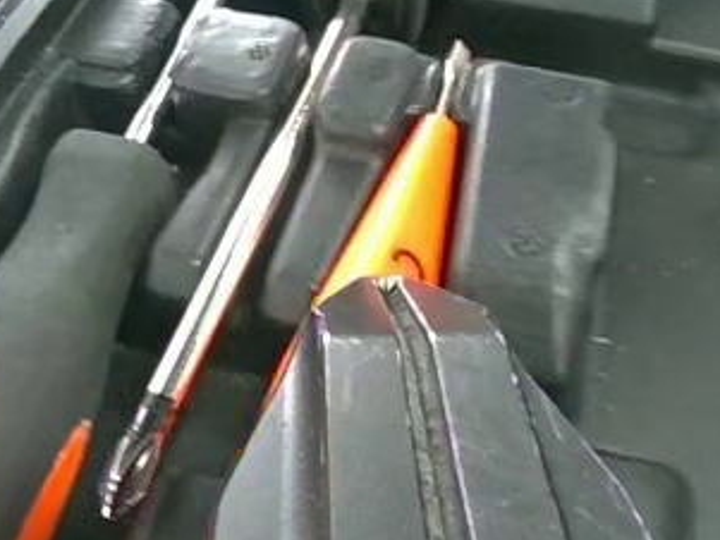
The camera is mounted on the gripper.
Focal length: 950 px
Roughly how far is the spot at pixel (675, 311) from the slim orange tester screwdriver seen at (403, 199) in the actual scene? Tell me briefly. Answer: ~41 mm
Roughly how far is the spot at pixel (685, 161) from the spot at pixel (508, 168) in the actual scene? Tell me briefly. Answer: ~39 mm
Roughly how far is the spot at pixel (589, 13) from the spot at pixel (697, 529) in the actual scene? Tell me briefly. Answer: ~87 mm
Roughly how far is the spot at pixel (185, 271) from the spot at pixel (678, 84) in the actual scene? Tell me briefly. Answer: ~88 mm
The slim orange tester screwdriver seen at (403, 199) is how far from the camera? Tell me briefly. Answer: About 124 mm from the camera.
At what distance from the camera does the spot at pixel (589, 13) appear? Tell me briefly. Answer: Around 158 mm.
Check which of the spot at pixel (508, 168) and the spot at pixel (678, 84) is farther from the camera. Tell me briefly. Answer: The spot at pixel (678, 84), by depth.
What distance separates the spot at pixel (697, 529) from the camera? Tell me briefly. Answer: Its depth is about 110 mm.
